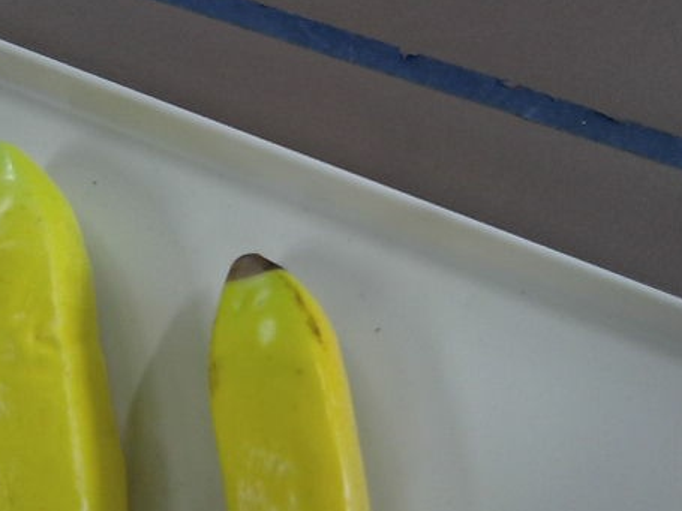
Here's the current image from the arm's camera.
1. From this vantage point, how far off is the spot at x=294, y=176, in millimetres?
Close to 196 millimetres.
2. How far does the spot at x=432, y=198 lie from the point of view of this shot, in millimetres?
About 203 millimetres.
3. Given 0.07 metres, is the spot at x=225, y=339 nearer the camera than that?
no
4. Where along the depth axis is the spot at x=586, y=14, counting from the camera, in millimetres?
Looks like 219 millimetres.
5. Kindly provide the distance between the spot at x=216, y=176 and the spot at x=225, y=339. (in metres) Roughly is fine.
I get 0.06 metres.
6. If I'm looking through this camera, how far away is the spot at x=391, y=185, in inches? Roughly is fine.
The camera is 8 inches from the spot at x=391, y=185.
